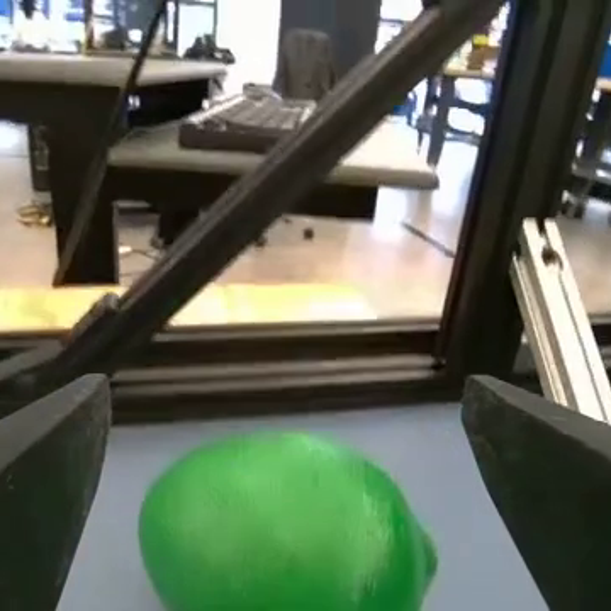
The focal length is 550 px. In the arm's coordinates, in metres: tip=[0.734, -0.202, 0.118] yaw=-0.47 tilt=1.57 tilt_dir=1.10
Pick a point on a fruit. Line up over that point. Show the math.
Fruit: at (289, 520)
Spot straight below the gripper: (265, 599)
Offset right in the picture ~ 0.006 m
Offset up in the picture ~ 0.014 m
Picture right, in the arm's axes = (cos(yaw), sin(yaw)) = (cos(-0.47), sin(-0.47)) = (0.892, -0.453)
Picture up, in the arm's axes = (-sin(yaw), cos(yaw)) = (0.453, 0.892)
Move = offset right * picture right + offset up * picture up = 0.006 * (0.892, -0.453) + 0.014 * (0.453, 0.892) = (0.012, 0.010) m
New position = tip + move = (0.734, -0.202) + (0.012, 0.010) = (0.746, -0.192) m
Distance to move = sqrt(0.012**2 + 0.010**2) = 0.016 m
Lined up before moving (within 0.02 m)? 0.016 < 0.02, so yes
